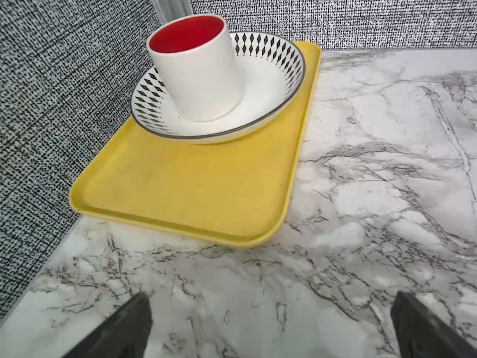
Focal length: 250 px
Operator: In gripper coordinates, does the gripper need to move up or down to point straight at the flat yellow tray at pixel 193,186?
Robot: down
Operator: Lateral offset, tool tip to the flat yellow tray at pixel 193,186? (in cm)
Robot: 7.1 to the left
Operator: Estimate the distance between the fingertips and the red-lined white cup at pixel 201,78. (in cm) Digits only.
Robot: 20.4
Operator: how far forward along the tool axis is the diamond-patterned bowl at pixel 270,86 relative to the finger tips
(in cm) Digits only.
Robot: 25.0
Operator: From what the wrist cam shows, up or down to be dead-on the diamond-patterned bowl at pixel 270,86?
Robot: up
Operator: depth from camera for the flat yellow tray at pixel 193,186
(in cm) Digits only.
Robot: 23.6
